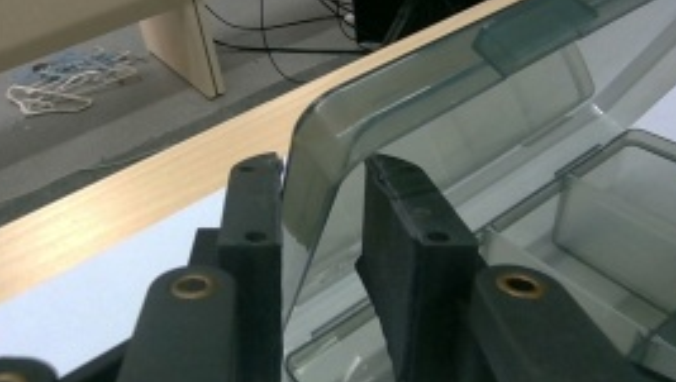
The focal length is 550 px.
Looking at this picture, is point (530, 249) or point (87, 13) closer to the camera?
point (530, 249)

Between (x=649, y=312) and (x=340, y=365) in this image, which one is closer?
(x=340, y=365)

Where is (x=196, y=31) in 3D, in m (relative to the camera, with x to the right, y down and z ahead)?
(-0.425, -0.477, 1.586)

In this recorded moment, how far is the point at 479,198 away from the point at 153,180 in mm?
235

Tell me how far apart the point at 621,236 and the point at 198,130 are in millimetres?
1478

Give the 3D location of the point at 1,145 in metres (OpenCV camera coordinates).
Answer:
(-1.064, -0.142, 1.623)

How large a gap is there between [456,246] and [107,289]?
0.790ft

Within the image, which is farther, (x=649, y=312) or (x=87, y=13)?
(x=87, y=13)

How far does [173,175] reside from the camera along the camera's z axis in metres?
0.376

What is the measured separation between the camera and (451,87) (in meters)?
0.092

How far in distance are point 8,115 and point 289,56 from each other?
3.264ft

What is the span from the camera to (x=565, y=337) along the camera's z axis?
6.4cm

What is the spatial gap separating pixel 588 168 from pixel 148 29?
1939 millimetres

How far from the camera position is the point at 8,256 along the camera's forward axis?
12.85 inches

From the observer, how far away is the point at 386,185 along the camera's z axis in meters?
0.094

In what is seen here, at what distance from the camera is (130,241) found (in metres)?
0.298

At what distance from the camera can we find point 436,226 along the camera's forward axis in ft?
0.268

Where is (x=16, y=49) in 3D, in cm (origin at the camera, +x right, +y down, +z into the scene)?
(-81.9, -36.1, 130.0)

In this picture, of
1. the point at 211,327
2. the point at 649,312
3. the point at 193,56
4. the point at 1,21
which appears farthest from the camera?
the point at 193,56

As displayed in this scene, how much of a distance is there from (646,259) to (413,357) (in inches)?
7.17

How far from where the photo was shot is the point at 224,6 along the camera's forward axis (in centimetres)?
225.1

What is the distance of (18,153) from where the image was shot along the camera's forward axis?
1.581 meters

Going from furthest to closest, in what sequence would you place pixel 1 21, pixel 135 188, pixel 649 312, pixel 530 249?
pixel 1 21, pixel 135 188, pixel 530 249, pixel 649 312
